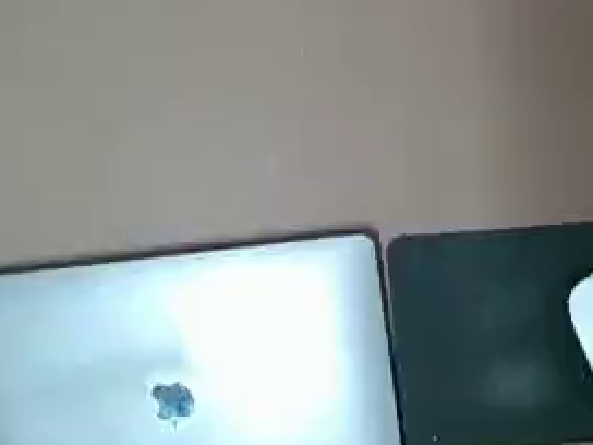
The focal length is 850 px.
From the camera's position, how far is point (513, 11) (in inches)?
21.30

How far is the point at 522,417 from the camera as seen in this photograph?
592mm

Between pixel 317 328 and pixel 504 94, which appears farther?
pixel 317 328

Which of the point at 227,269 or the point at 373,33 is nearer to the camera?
the point at 373,33

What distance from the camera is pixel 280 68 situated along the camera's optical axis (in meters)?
0.571

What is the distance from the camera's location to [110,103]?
59.3cm

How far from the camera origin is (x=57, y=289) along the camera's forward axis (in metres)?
0.617

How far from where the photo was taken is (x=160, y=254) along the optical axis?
60.9 cm

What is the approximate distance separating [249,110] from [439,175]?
0.135 metres

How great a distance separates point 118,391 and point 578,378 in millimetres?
324

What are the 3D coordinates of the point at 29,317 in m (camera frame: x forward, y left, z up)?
(0.625, 0.181, -0.065)

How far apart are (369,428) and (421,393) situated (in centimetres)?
4.5

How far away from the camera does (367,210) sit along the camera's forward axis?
58.2cm

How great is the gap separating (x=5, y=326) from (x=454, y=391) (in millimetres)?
316

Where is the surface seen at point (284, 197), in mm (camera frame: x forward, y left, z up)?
(588, 7, 17)

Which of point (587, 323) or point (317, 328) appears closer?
point (587, 323)

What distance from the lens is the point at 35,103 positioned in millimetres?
600

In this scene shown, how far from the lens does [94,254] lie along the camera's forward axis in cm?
61.6

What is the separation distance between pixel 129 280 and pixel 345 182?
163 mm

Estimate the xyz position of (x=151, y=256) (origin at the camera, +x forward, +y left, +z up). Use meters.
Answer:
(0.611, 0.097, -0.023)

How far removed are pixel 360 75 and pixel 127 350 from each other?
0.250m
